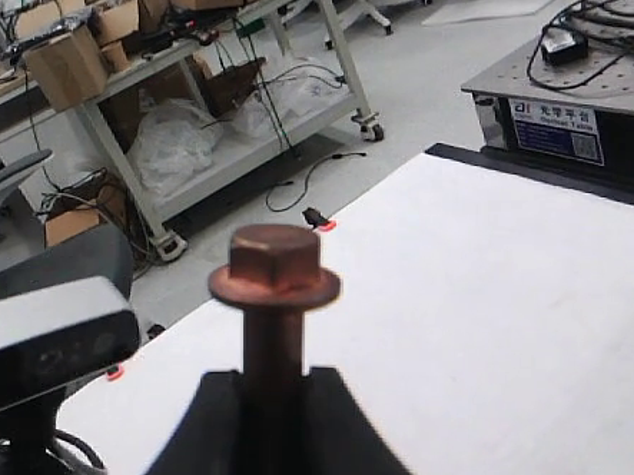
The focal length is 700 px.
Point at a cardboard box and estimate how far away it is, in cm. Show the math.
Pixel: (66, 66)
Opposite edges: (54, 39), (83, 101)
Size in pixels = √((83 - 54)² + (101 - 39)²) = 68 px
Physical size ≈ 19.9 cm
Distance from the camera = focal length · physical size / size in pixels = 700 · 19.9 / 68 = 204.9 cm
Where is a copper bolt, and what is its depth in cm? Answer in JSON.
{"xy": [274, 281], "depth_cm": 9.4}
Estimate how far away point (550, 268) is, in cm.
61.9
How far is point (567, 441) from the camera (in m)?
0.472
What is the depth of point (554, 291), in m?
0.594
